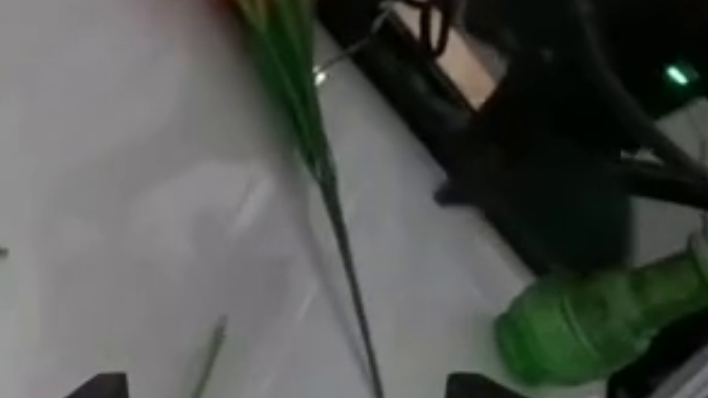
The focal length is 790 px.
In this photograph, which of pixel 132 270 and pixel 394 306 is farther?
pixel 394 306

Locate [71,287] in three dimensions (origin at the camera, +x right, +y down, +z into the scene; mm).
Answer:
(-120, 37, 319)

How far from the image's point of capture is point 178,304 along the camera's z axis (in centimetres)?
35.9

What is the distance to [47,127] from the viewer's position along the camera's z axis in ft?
1.145

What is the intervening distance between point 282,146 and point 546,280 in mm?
204

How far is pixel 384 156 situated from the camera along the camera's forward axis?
0.558 metres

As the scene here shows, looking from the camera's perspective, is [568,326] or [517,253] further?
[517,253]

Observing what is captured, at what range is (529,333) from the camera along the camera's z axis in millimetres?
535

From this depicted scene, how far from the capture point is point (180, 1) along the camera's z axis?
1.535ft

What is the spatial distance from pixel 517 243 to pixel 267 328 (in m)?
0.296

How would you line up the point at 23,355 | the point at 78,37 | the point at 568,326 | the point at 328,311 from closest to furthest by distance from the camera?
the point at 23,355
the point at 78,37
the point at 328,311
the point at 568,326

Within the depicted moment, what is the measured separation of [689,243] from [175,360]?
32.3 centimetres

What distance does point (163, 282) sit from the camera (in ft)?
1.176

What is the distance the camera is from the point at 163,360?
338mm

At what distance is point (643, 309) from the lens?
0.508m

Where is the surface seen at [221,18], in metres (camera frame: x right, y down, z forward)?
(-0.083, -0.111, 0.491)

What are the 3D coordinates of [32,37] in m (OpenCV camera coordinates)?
(-0.155, -0.078, 0.367)

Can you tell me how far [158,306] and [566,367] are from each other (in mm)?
296

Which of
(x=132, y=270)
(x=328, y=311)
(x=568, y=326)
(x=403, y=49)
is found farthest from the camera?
(x=403, y=49)

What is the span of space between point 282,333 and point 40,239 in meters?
0.139

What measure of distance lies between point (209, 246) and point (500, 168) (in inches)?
5.70

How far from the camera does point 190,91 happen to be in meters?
0.438

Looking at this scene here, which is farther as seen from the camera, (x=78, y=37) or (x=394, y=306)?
(x=394, y=306)
